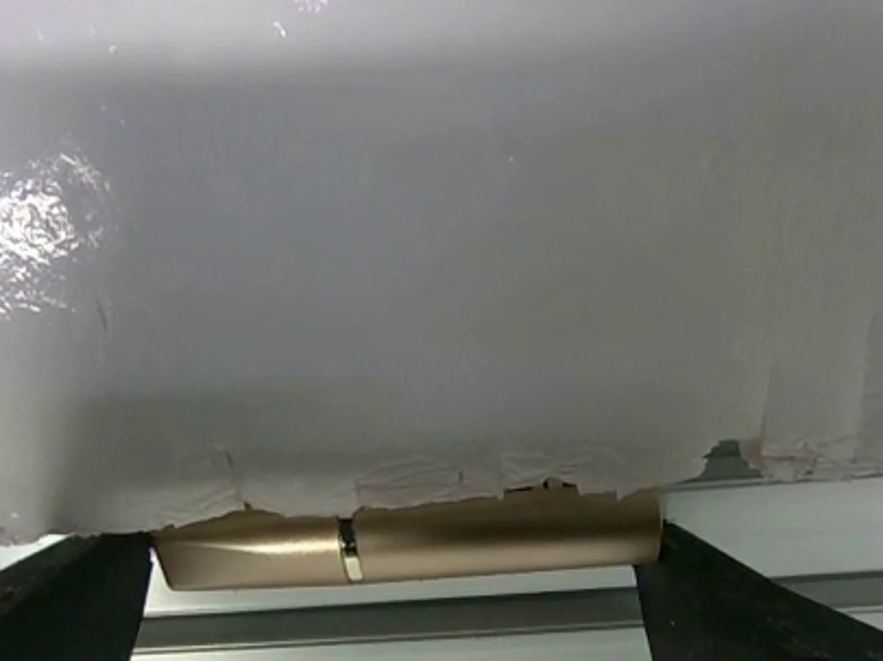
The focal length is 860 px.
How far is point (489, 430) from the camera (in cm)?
11.1
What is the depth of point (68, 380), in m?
0.111
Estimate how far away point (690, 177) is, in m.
0.095
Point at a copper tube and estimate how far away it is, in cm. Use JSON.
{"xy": [541, 529], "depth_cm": 12.7}
